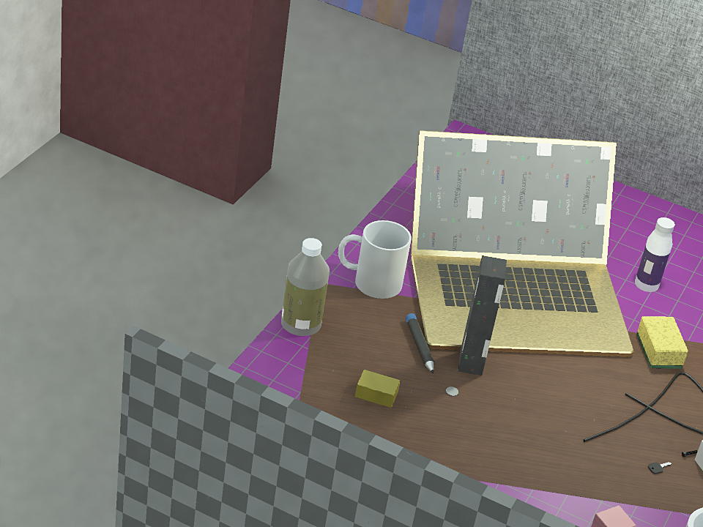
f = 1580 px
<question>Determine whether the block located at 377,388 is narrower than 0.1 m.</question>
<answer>Yep.</answer>
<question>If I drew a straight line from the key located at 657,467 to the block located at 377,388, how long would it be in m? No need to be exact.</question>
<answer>Taking depth into account, the key located at 657,467 and the block located at 377,388 are 0.4 m apart.</answer>
